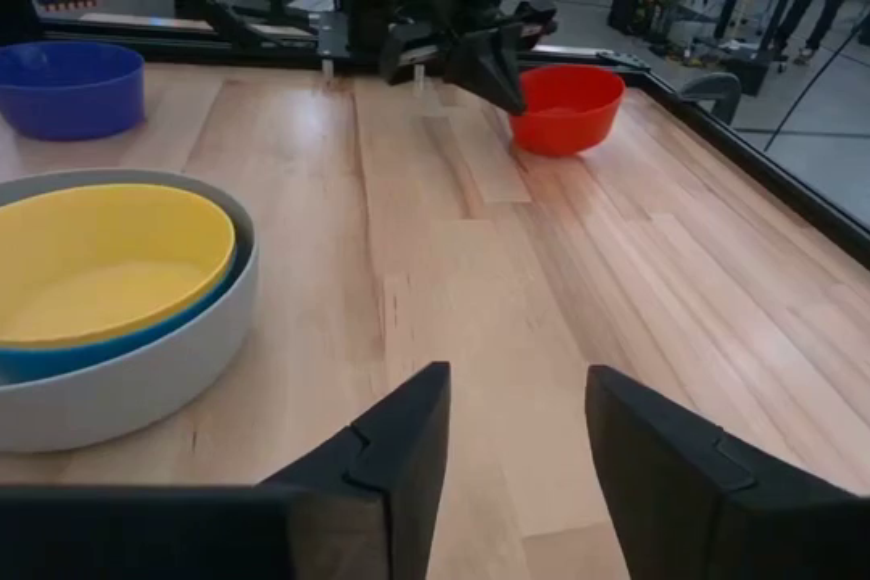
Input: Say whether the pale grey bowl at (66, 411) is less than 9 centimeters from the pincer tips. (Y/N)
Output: N
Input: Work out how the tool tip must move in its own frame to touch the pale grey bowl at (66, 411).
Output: 16.2 centimeters left / 5.2 centimeters down / 6.7 centimeters forward
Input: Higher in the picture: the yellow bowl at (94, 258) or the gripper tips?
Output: the yellow bowl at (94, 258)
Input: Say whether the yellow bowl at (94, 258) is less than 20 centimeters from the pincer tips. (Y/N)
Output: N
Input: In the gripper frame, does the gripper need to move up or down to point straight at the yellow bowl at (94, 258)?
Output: down
